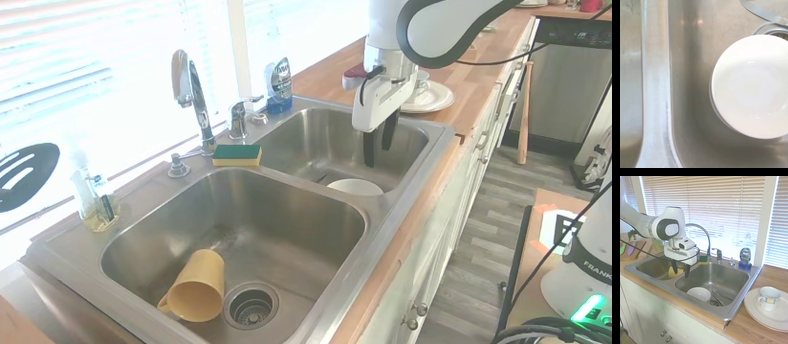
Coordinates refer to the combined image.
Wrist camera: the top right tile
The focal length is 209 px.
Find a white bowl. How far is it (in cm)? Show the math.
Location: (762, 85)
Edge pixels: (745, 135), (781, 38)
Size in the image = √((781 - 745)² + (135 - 38)²) = 103 px
Physical size ≈ 14.8 cm
Depth = focal length · physical size / size in the image = 209 · 14.8 / 103 = 30.0 cm
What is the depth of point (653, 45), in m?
0.21
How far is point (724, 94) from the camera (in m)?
0.31
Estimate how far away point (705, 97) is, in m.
0.40
